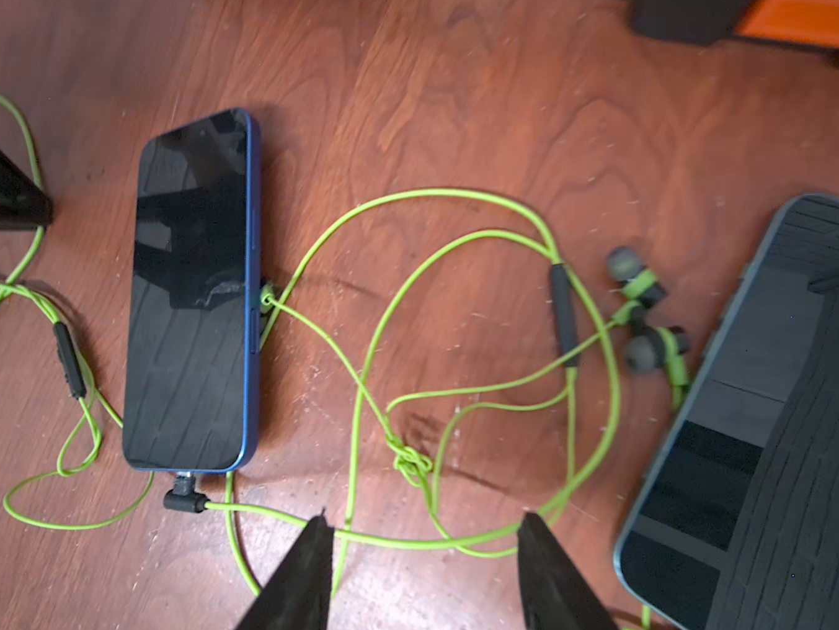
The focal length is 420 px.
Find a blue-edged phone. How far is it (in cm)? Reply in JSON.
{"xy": [197, 233], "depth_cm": 18.2}
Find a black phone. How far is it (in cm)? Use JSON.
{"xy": [801, 463], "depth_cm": 13.6}
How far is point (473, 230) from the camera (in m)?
0.174
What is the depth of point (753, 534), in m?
0.136
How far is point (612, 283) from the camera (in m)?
0.161
